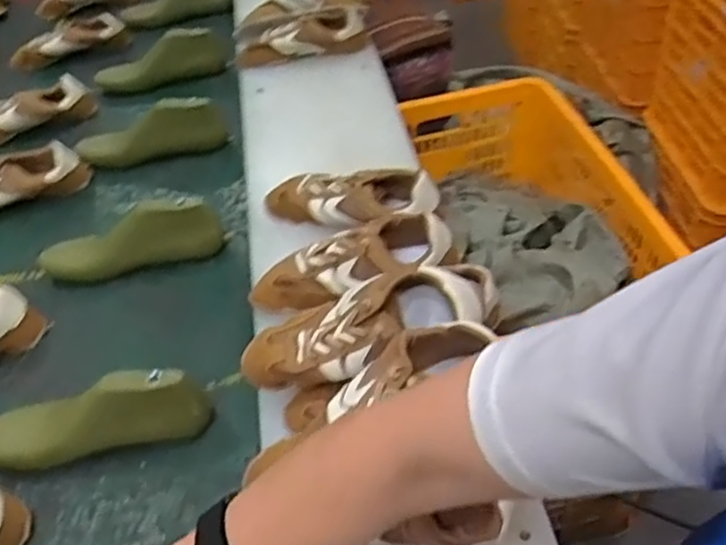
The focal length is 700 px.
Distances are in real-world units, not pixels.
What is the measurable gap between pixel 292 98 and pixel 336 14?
172 mm

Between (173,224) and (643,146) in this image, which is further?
(643,146)

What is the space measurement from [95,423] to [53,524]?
111 millimetres

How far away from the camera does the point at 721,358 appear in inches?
9.42

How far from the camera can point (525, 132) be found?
4.691ft

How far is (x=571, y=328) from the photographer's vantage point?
0.30 m

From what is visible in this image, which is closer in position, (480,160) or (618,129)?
(480,160)

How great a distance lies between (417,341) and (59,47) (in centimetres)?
116.5

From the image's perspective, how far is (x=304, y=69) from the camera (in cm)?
121.0

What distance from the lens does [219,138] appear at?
3.957ft

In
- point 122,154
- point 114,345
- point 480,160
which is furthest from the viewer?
point 480,160

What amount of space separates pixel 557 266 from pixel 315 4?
660 mm

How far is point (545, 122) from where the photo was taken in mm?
1425

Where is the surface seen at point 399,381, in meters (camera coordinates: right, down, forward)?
(0.029, 0.086, 0.557)

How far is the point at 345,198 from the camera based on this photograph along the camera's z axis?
860mm

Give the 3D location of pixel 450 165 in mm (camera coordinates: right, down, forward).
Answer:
(182, -221, 1455)

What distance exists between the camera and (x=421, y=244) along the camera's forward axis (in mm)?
845

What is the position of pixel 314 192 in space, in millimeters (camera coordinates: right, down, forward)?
(-62, -103, 900)

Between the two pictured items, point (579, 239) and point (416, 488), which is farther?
point (579, 239)

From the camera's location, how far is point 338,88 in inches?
48.56

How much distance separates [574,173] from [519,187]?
172 mm

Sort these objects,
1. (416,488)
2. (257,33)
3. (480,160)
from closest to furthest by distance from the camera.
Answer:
1. (416,488)
2. (257,33)
3. (480,160)

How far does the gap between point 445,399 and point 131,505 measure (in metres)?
0.49
